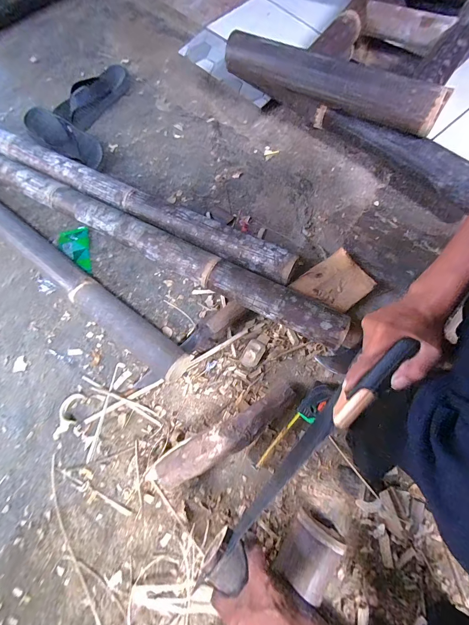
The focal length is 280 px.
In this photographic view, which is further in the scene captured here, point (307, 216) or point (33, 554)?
point (307, 216)

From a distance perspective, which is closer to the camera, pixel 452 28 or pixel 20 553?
pixel 20 553

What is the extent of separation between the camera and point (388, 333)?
1.095 ft

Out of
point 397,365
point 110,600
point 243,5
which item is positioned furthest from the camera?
point 243,5

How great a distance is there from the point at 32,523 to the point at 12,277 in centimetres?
53.3

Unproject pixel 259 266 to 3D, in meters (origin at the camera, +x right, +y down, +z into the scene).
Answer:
(0.051, -0.096, 0.577)

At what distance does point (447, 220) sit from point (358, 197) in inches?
7.90

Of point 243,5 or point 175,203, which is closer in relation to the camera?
point 175,203

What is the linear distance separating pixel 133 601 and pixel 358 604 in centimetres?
36.2

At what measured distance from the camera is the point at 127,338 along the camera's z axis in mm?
538

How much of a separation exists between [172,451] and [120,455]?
0.12 metres

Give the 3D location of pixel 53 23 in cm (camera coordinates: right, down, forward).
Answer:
(-65.7, -104.9, 100.7)

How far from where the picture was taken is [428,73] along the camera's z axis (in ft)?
1.75

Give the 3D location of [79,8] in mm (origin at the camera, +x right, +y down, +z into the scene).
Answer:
(-574, -1128, 1030)

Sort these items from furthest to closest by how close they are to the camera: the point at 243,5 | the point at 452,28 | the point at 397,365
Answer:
1. the point at 243,5
2. the point at 452,28
3. the point at 397,365

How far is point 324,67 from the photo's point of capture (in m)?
0.56

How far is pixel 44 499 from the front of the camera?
524 millimetres

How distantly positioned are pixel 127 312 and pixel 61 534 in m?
0.42

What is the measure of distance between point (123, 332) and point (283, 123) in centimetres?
70.8

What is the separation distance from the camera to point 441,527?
443 millimetres

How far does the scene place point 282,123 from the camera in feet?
2.54

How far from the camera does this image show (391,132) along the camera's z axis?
0.58m

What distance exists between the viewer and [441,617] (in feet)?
1.36
